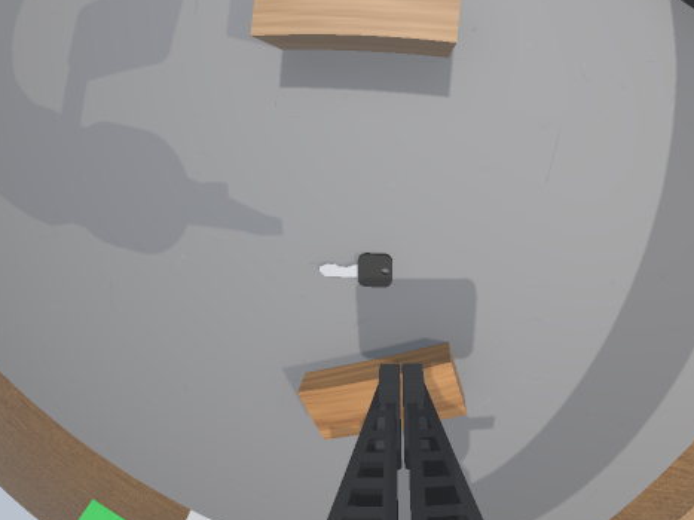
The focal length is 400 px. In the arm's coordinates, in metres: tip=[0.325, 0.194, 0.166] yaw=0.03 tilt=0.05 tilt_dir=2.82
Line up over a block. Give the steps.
Block: at (355, 385)
Where the gripper would land: (408, 261)
Gap right in the picture ≈ -0.032 m
Gap up in the picture ≈ -0.072 m
Picture right, in the arm's axes = (cos(yaw), sin(yaw)) = (cos(0.03), sin(0.03)) = (1.000, 0.030)
Picture up, in the arm's axes = (-sin(yaw), cos(yaw)) = (-0.030, 1.000)
Move = gap right × picture right + gap up × picture up = -0.032 × (1.000, 0.030) + (-0.072) × (-0.030, 1.000) = (-0.030, -0.073) m
New position = tip + move = (0.325, 0.194) + (-0.030, -0.073) = (0.295, 0.121) m
Length of the move = √((-0.030)² + (-0.073)²) = 0.079 m
Lined up already (within 0.02 m)? 0.079 ≥ 0.02, so no
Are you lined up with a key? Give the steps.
Key: at (364, 269)
Where the gripper would land: (408, 261)
Gap right in the picture ≈ -0.025 m
Gap up in the picture ≈ -0.003 m
Picture right, in the arm's axes = (cos(yaw), sin(yaw)) = (cos(0.03), sin(0.03)) = (1.000, 0.030)
Picture up, in the arm's axes = (-sin(yaw), cos(yaw)) = (-0.030, 1.000)
Move = gap right × picture right + gap up × picture up = -0.025 × (1.000, 0.030) + (-0.003) × (-0.030, 1.000) = (-0.025, -0.004) m
New position = tip + move = (0.325, 0.194) + (-0.025, -0.004) = (0.300, 0.190) m
Length of the move = √((-0.025)² + (-0.004)²) = 0.025 m
Lined up (within 0.02 m)? 0.025 ≥ 0.02, so no
